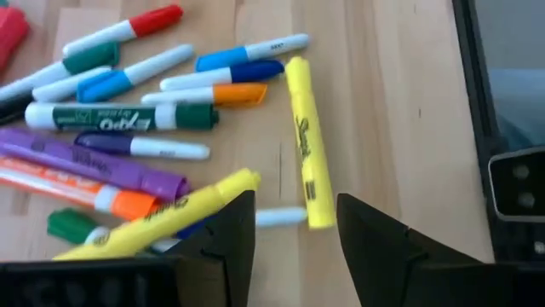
1. how far do I still have to push forward to be even with the yellow highlighter @ (304, 146)
7.9 cm
2. State the lateral offset of the yellow highlighter @ (304, 146) with respect to the gripper tips.
Right by 0.9 cm
